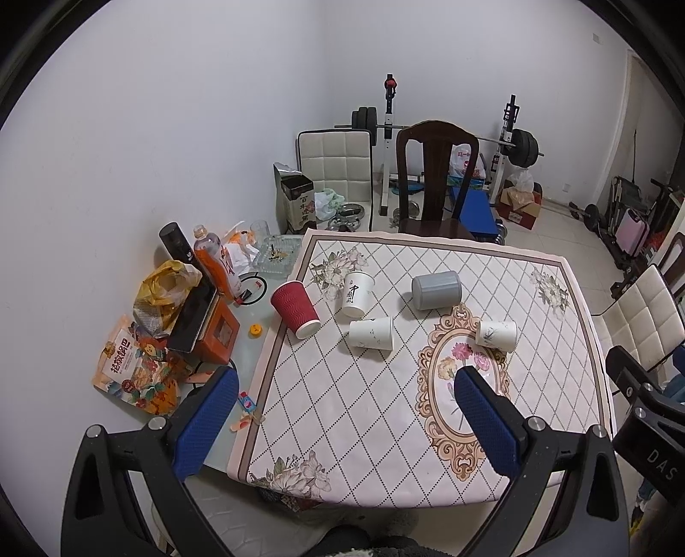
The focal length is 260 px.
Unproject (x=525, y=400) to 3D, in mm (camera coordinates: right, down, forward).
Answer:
(394, 239, 434)

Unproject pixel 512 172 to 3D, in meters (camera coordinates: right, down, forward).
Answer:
(1.458, -1.018, 1.773)

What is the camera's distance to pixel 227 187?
0.757 meters

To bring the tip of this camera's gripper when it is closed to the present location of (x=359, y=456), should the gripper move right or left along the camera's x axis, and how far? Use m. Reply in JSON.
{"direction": "right", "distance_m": 0.029}

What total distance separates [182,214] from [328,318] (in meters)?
0.469

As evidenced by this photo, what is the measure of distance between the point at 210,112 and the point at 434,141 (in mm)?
968

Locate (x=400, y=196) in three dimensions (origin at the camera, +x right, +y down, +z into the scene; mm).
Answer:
(289, -480, 1274)

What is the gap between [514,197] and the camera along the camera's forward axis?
1765 mm

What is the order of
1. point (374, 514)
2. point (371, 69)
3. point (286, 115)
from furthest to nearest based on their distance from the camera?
point (371, 69) > point (286, 115) > point (374, 514)

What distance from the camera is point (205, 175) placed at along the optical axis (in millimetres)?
635

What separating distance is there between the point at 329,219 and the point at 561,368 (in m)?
1.189

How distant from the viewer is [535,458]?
52mm

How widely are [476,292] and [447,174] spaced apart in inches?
31.88

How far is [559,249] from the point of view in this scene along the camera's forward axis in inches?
68.34

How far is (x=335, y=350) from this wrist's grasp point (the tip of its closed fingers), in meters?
0.437

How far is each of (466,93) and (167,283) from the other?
2.412 m

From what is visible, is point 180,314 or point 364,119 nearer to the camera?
point 180,314

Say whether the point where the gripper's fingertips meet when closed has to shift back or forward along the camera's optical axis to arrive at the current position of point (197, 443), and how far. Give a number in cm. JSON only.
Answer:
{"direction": "back", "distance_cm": 5.6}

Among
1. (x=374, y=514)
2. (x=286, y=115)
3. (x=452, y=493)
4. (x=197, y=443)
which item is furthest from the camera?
(x=286, y=115)

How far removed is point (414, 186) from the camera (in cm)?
219.5

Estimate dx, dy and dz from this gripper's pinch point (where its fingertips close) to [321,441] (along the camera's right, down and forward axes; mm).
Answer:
(-43, 248, 305)

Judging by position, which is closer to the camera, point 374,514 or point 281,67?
point 374,514

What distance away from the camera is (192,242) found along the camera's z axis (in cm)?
63.0

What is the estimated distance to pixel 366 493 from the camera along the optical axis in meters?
0.366

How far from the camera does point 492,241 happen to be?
64.64 inches

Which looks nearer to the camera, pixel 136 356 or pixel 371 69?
pixel 136 356

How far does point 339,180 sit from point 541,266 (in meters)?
1.108
